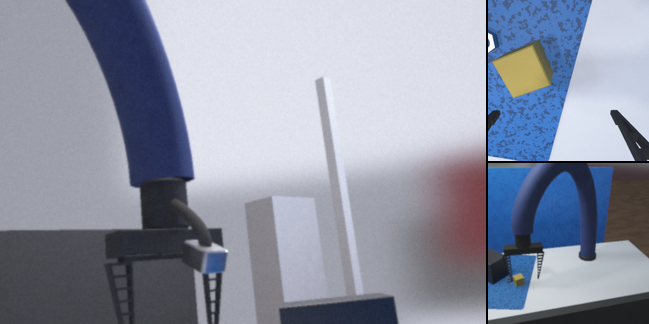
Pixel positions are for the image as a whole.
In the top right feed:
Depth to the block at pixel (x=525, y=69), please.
113mm.
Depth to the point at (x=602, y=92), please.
165mm.
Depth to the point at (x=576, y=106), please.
171mm.
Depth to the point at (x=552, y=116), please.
173mm.
